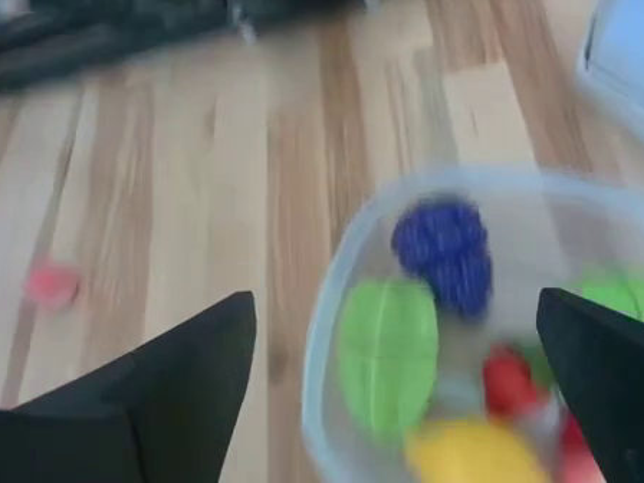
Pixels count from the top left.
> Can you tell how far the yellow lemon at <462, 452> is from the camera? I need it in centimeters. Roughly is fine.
That's 19 centimeters.
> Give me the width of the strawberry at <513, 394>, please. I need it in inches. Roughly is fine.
Maybe 1 inch.
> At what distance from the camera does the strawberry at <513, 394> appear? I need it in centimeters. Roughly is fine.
Its depth is about 20 centimeters.
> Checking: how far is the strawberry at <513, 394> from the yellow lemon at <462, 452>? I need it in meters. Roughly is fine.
The distance is about 0.03 meters.
